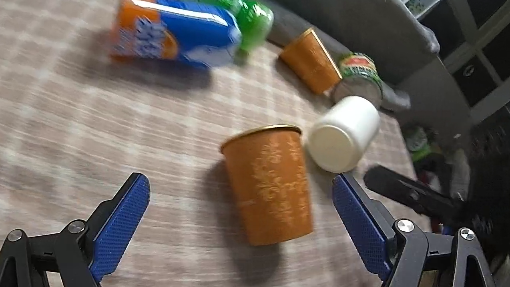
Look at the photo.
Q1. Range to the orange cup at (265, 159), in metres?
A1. It's roughly 0.169 m from the lens.

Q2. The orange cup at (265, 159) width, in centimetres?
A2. Close to 5.5 cm.

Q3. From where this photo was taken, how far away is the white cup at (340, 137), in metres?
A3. Somewhere near 0.247 m.

